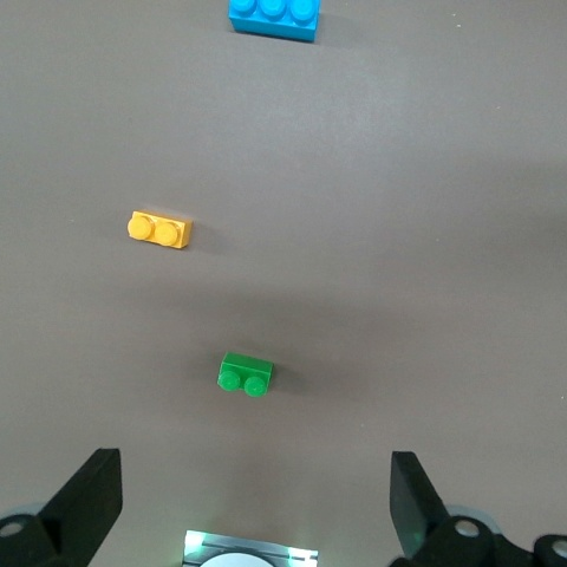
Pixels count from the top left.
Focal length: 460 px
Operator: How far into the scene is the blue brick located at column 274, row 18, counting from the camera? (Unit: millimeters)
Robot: 478 mm
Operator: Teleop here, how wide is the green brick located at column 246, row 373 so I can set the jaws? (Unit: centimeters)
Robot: 4.2 cm
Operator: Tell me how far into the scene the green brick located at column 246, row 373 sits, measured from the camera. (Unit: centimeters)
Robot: 56.5 cm
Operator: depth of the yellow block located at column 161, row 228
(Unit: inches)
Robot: 20.7 in
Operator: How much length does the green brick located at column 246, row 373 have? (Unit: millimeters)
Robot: 63 mm
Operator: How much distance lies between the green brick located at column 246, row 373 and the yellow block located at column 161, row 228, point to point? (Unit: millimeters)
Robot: 202 mm
